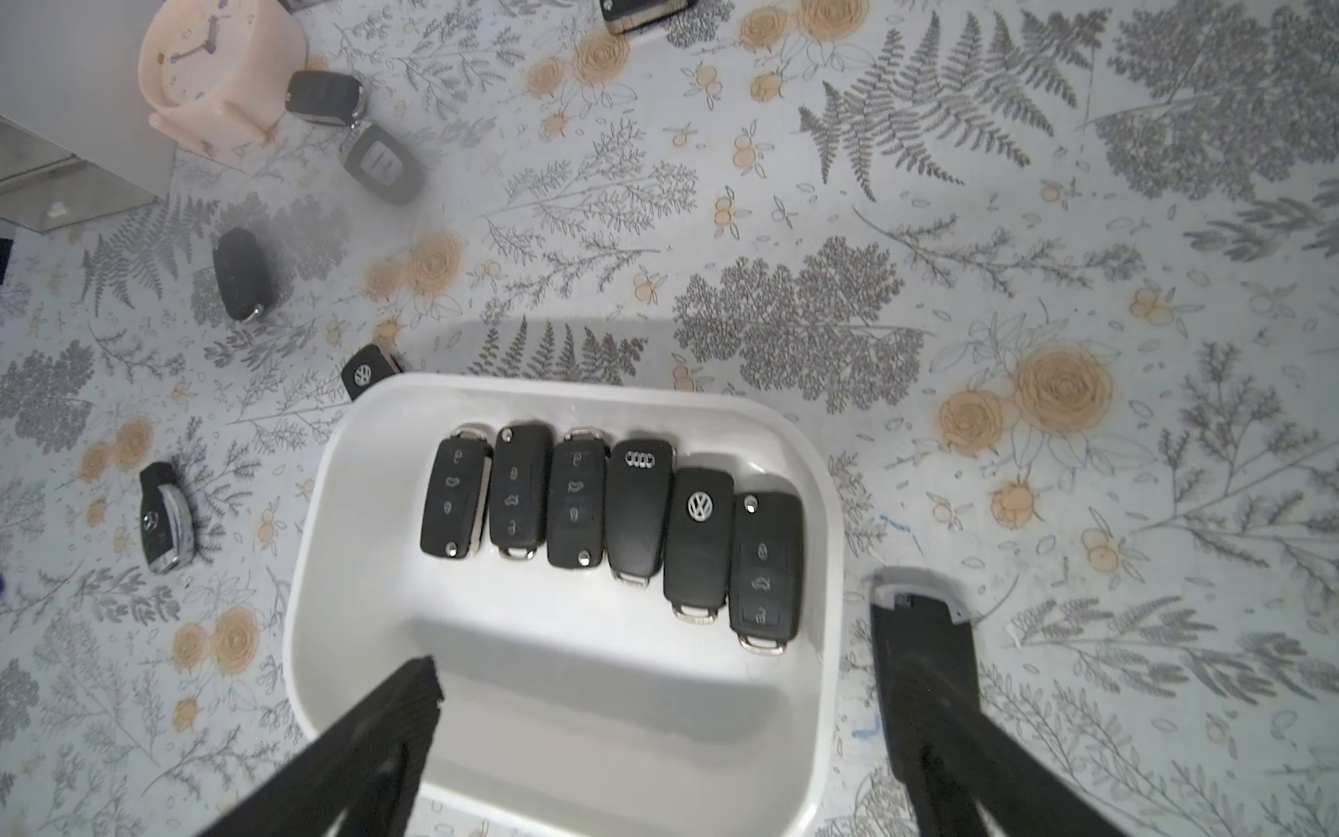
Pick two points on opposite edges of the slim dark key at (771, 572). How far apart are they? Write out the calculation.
True size ≈ 3.2 cm
Edges: (731, 571), (802, 574)
Size in pixels = √((802 - 731)² + (574 - 571)²) = 71 px
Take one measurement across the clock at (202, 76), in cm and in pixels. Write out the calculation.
True size ≈ 12.7 cm
Edges: (139, 76), (290, 76)
Size in pixels = 290 - 139 = 151 px
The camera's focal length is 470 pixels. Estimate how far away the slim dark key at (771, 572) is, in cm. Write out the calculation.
Depth = focal length × true size / size in pixels = 470 × 3.2 / 71 = 21.2 cm
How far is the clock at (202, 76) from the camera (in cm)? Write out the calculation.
Depth = focal length × true size / size in pixels = 470 × 12.7 / 151 = 39.5 cm
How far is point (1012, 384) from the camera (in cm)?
22.4
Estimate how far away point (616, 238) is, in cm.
29.0
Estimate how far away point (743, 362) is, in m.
0.26
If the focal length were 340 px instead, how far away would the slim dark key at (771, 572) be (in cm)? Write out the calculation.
Depth = focal length × true size / size in pixels = 340 × 3.2 / 71 = 15.3 cm
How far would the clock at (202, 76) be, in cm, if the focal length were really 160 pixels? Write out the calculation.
Depth = focal length × true size / size in pixels = 160 × 12.7 / 151 = 13.5 cm
